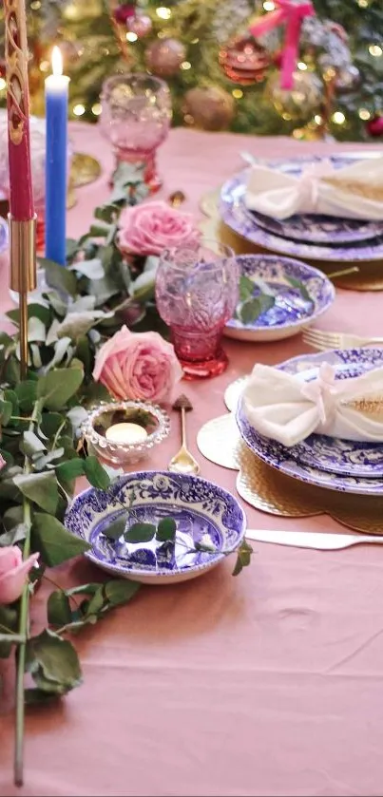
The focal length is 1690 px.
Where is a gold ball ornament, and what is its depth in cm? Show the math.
Position in the image: (296, 95)
Edges: (267, 95), (322, 95)
Apparent span = 322 − 267 = 55 px
Actual span ≈ 8.9 cm
Depth = focal length × actual span / apparent span = 1690 × 8.9 / 55 = 273.5 cm
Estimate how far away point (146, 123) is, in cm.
205.3
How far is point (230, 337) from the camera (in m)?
1.735
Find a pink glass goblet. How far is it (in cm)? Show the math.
Position in the image: (198, 303)
Edges: (197, 247), (199, 376)
Apparent span = √((199 − 197)² + (376 − 247)²) = 129 px
Actual span ≈ 12.6 cm
Depth = focal length × actual span / apparent span = 1690 × 12.6 / 129 = 165.1 cm
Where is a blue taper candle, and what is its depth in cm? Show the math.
Position in the image: (55, 161)
Edges: (55, 47), (55, 261)
Apparent span = 261 − 47 = 214 px
Actual span ≈ 21.4 cm
Depth = focal length × actual span / apparent span = 1690 × 21.4 / 214 = 169.0 cm
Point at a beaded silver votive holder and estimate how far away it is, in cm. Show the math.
Position in the image: (125, 430)
Edges: (85, 437), (169, 424)
Apparent span = √((169 − 85)² + (437 − 424)²) = 85 px
Actual span ≈ 7.7 cm
Depth = focal length × actual span / apparent span = 1690 × 7.7 / 85 = 153.1 cm
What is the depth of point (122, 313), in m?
1.728
